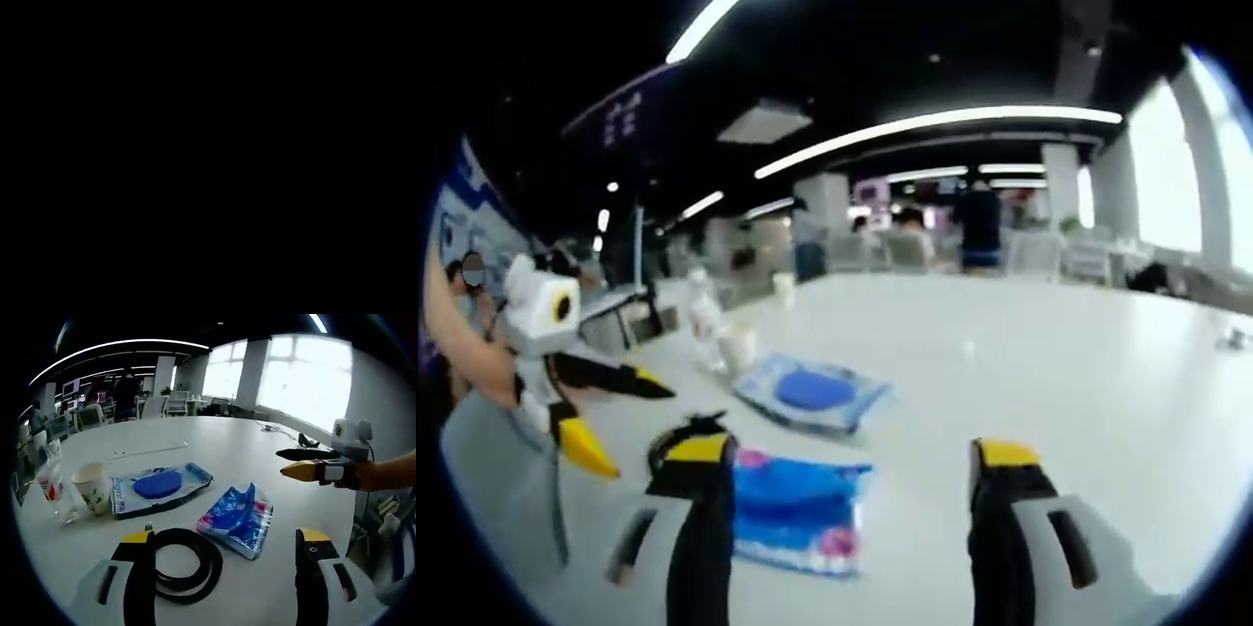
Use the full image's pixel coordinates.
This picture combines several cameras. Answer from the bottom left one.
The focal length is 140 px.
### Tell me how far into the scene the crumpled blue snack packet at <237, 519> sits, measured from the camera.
approx. 20.6 cm

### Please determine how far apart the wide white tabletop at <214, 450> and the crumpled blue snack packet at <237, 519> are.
approx. 31.9 cm

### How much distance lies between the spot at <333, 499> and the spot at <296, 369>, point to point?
approx. 244.4 cm

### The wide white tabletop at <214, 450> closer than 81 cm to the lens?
yes

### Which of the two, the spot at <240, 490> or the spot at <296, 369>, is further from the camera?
the spot at <296, 369>

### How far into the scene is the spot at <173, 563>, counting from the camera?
approx. 14.9 cm

